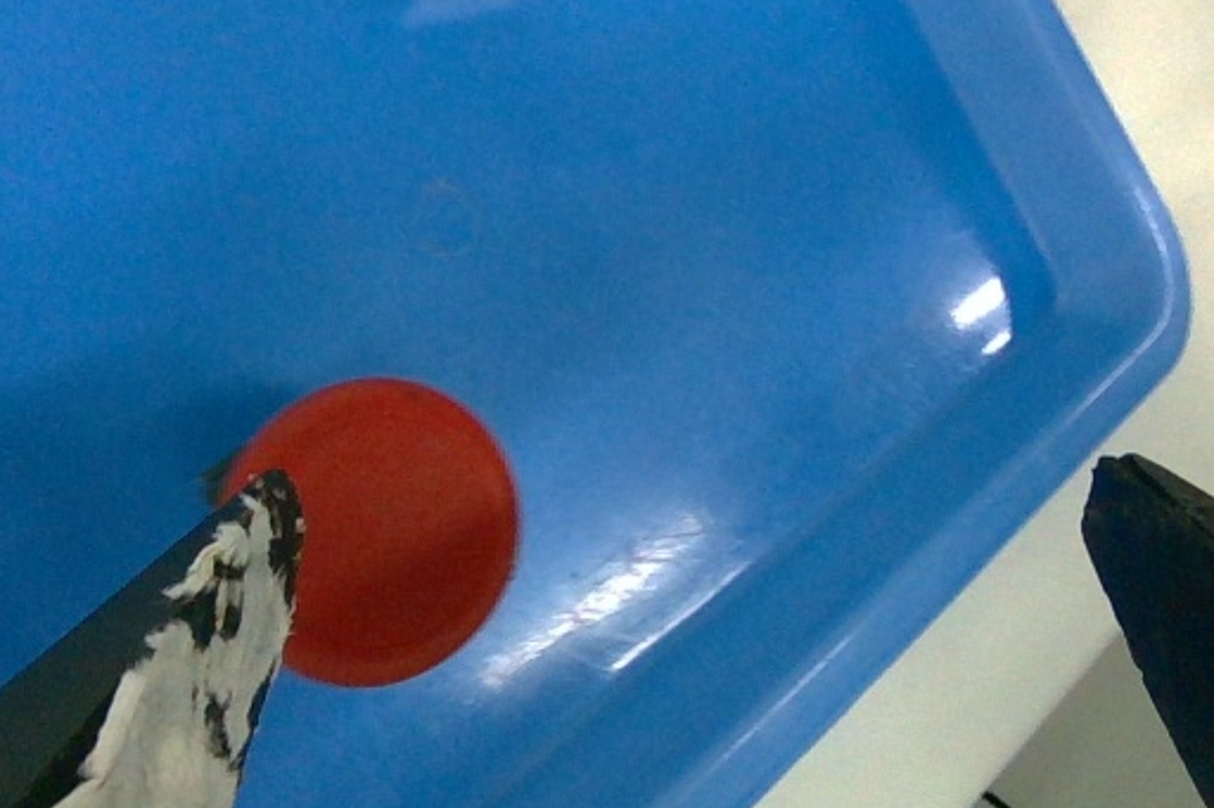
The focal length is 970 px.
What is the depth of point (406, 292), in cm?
20.5
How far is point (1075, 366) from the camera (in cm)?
26.6
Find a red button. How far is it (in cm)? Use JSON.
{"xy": [401, 475], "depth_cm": 12.6}
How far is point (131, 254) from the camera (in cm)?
18.3
